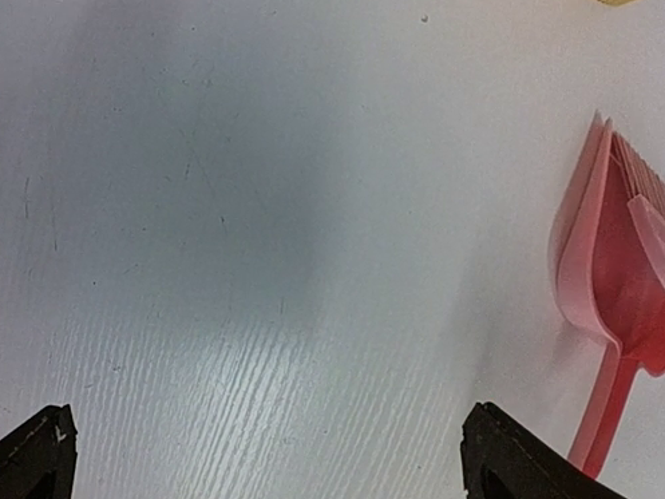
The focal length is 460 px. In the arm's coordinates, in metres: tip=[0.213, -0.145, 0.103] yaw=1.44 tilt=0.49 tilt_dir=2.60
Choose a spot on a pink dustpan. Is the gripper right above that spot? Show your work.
Pink dustpan: at (610, 293)
Where the gripper would land: (219, 327)
Gap right in the image ≈ 0.243 m
Gap up in the image ≈ -0.003 m
Image right, in the arm's axes = (cos(yaw), sin(yaw)) = (cos(1.44), sin(1.44)) = (0.130, 0.991)
Image up, in the arm's axes = (-sin(yaw), cos(yaw)) = (-0.991, 0.130)
Move = gap right × image right + gap up × image up = 0.243 × (0.130, 0.991) + (-0.003) × (-0.991, 0.130) = (0.035, 0.240) m
Target = tip + move = (0.213, -0.145) + (0.035, 0.240) = (0.248, 0.095) m
Distance to move = √(0.035² + 0.240²) = 0.243 m
Lined up (within 0.02 m)? 0.243 ≥ 0.02, so no
